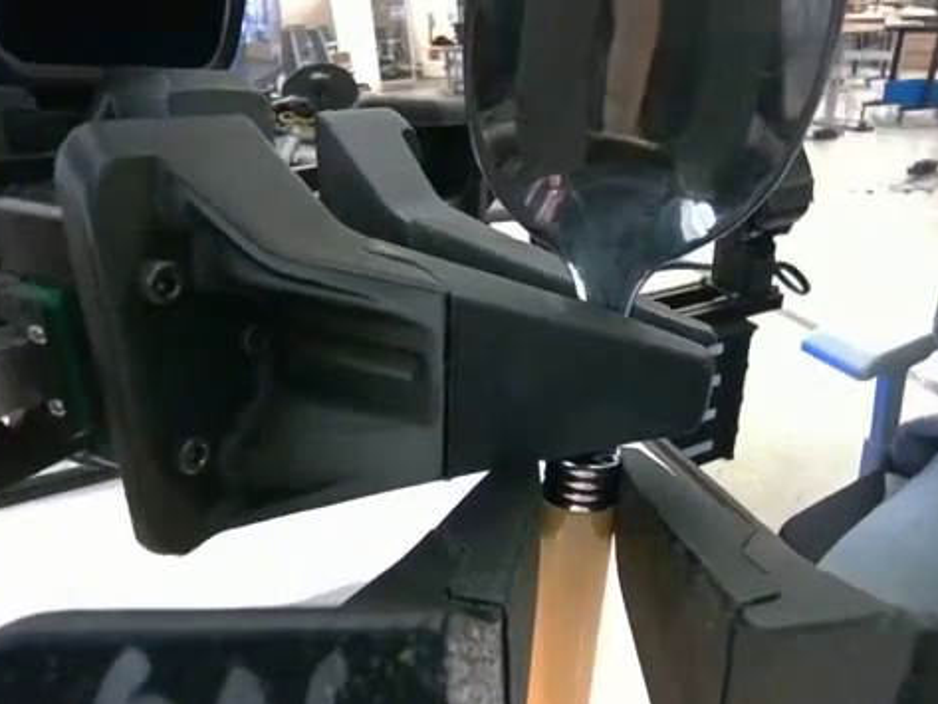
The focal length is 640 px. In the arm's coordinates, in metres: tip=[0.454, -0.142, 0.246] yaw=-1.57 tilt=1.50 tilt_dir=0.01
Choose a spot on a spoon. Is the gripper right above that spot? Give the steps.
Spoon: at (641, 119)
Where the gripper would land: (576, 474)
Offset right in the picture ≈ 0.010 m
Offset up in the picture ≈ 0.005 m
Picture right, in the arm's axes = (cos(yaw), sin(yaw)) = (cos(-1.57), sin(-1.57)) = (0.001, -1.000)
Picture up, in the arm's axes = (-sin(yaw), cos(yaw)) = (1.000, 0.001)
Move = offset right * picture right + offset up * picture up = 0.010 * (0.001, -1.000) + 0.005 * (1.000, 0.001) = (0.005, -0.010) m
New position = tip + move = (0.454, -0.142) + (0.005, -0.010) = (0.459, -0.152) m
Distance to move = sqrt(0.005^2 + (-0.010)^2) = 0.011 m
Lined up (within 0.02 m)? 0.011 < 0.02, so yes
